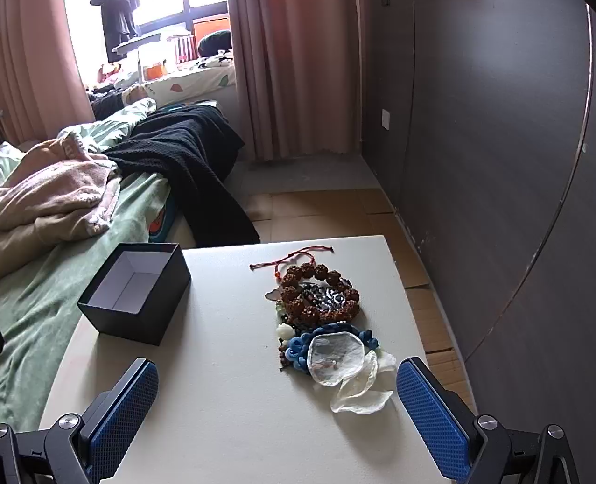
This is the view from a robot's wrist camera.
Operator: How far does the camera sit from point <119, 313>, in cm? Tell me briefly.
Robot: Seen from the camera, point <119, 313> lies at a depth of 25.3cm.
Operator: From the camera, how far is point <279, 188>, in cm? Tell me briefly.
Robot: Point <279, 188> is at a depth of 147.3cm.
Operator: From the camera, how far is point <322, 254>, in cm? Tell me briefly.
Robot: The distance from the camera to point <322, 254> is 39.2cm.
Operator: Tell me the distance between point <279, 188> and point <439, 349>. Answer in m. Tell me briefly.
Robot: Measured point to point, point <279, 188> and point <439, 349> are 1.076m apart.
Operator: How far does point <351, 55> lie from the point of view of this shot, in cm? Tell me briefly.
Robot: Point <351, 55> sits 130.8cm from the camera.
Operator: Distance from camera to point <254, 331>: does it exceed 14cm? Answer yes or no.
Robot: yes
